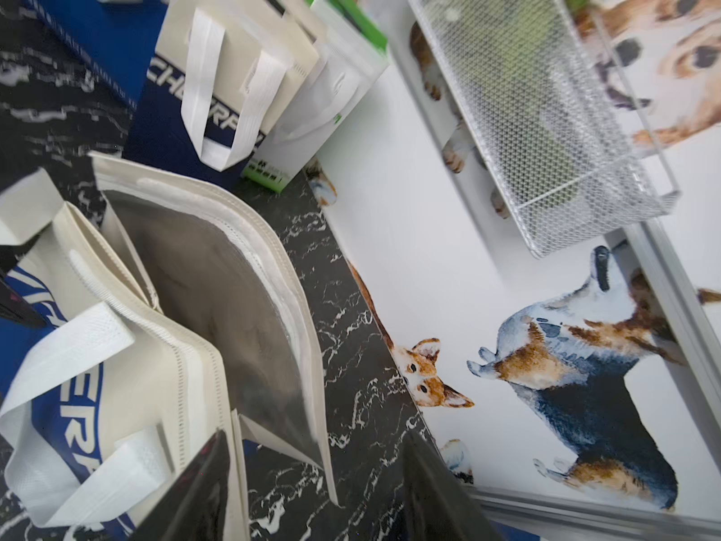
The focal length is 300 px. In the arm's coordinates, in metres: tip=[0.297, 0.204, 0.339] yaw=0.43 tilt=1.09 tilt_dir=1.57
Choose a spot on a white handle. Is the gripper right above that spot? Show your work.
White handle: pixel (52, 374)
Going straight down, the gripper lands at: (132, 441)
Error right in the image ≈ -0.076 m
Error up in the image ≈ 0.027 m
Image right, in the arm's axes = (cos(yaw), sin(yaw)) = (cos(0.43), sin(0.43)) = (0.909, 0.417)
Image up, in the arm's axes = (-sin(yaw), cos(yaw)) = (-0.417, 0.909)
Move = error right · image right + error up · image up = -0.076 · (0.909, 0.417) + 0.027 · (-0.417, 0.909) = (-0.080, -0.007) m
Goal = tip + move = (0.297, 0.204) + (-0.080, -0.007) = (0.217, 0.197) m
Length of the move = √((-0.080)² + (-0.007)²) = 0.080 m
Lined up (within 0.02 m)? 0.080 ≥ 0.02, so no
